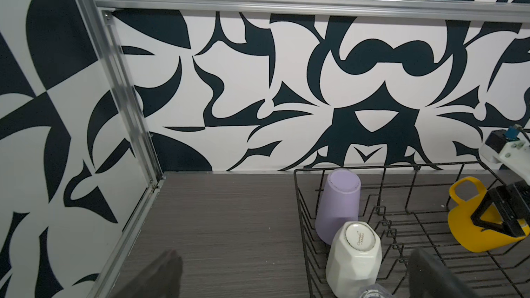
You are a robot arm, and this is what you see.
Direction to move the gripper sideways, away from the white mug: left.
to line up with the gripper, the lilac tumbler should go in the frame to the left.
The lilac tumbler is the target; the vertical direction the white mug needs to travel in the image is up.
